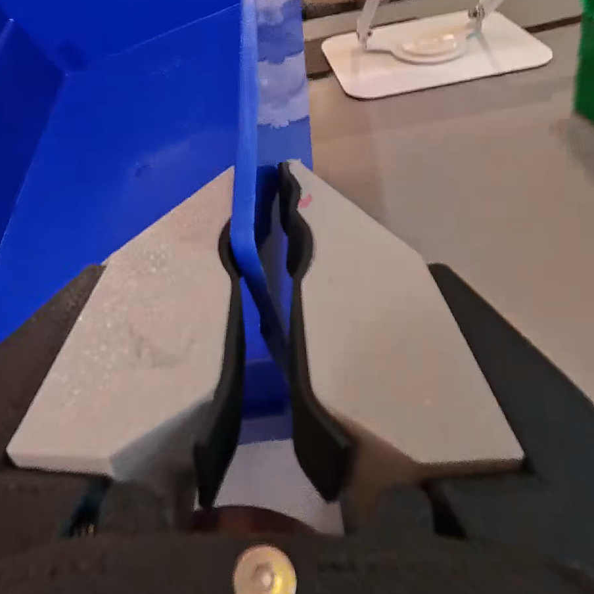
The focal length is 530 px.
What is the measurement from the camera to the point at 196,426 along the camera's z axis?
7.2 centimetres

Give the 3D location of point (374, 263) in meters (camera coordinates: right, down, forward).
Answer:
(0.014, -0.007, 0.096)

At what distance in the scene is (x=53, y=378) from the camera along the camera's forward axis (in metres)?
0.075

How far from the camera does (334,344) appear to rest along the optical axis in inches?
3.24

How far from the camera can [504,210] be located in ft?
1.325

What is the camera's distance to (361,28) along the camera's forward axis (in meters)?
0.562

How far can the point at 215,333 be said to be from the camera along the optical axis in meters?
0.083

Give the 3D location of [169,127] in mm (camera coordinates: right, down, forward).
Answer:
(-71, -95, 275)

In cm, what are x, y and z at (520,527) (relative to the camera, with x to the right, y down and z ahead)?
(2.4, 2.4, 6.4)

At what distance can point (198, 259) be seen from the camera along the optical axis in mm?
95

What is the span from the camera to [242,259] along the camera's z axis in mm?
107

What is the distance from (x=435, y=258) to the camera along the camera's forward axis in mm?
380
